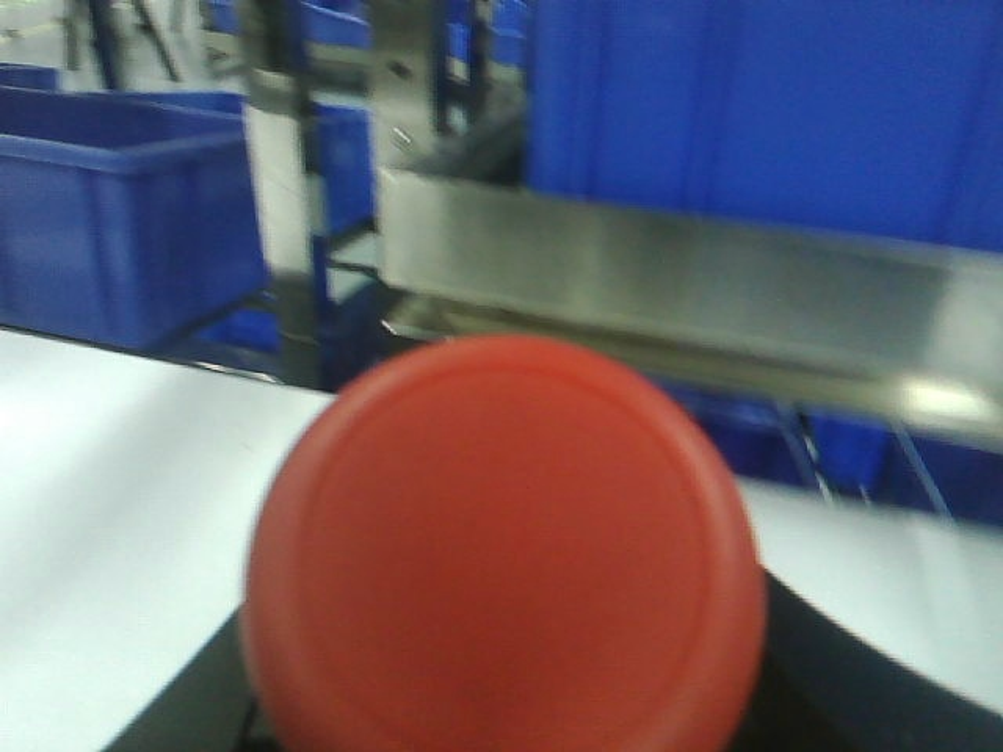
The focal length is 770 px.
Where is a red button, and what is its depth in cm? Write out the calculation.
Pixel: (503, 560)
Opposite edges: (254, 544), (753, 544)
Size in pixels = 753 - 254 = 499 px
Actual size ≈ 4.6 cm
Depth = focal length × actual size / size in pixels = 770 × 4.6 / 499 = 7.1 cm
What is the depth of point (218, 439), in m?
0.52
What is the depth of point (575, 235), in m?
0.45
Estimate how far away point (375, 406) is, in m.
0.08
